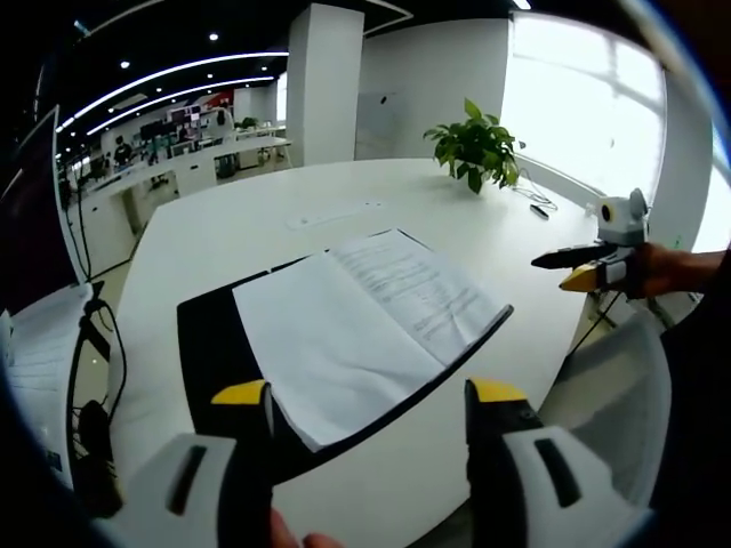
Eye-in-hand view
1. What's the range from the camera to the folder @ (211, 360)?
0.252m
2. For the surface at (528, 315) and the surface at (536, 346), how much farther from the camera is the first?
0.054m
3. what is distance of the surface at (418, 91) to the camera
2.321m
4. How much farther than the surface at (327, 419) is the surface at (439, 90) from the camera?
1.919m
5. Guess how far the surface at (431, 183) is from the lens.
0.933m
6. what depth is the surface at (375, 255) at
0.449m
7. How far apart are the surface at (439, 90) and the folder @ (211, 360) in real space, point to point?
3.122m
